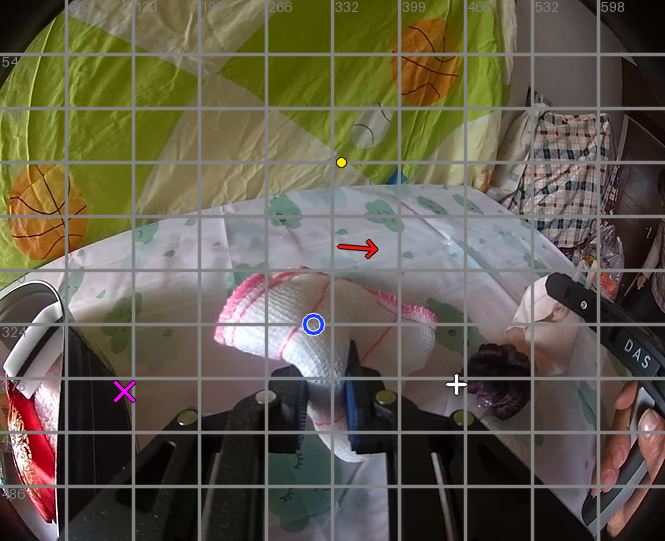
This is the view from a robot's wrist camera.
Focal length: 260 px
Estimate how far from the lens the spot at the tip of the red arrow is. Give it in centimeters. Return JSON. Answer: {"answer_cm": 25.2}
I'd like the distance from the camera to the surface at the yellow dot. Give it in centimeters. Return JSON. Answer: {"answer_cm": 32.8}
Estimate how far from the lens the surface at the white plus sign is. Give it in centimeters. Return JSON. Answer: {"answer_cm": 14.9}
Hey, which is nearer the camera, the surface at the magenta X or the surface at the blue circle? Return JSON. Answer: {"answer": "surface at the blue circle"}
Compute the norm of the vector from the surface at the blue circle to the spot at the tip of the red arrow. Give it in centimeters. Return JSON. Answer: {"answer_cm": 17.4}
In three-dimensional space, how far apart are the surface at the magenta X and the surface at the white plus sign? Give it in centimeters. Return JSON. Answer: {"answer_cm": 23.2}
